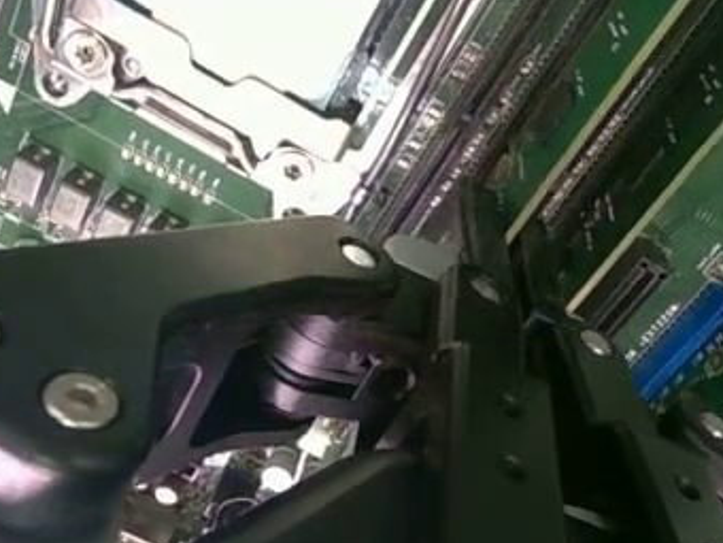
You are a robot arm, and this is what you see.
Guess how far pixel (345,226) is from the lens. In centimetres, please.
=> 12.3 centimetres.
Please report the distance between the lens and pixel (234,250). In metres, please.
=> 0.105 metres.
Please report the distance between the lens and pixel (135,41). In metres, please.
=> 0.165 metres.
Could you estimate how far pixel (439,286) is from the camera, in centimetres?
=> 12.7 centimetres.
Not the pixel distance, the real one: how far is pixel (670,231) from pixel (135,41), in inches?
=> 4.5 inches.
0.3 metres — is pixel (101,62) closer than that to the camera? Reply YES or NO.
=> YES.
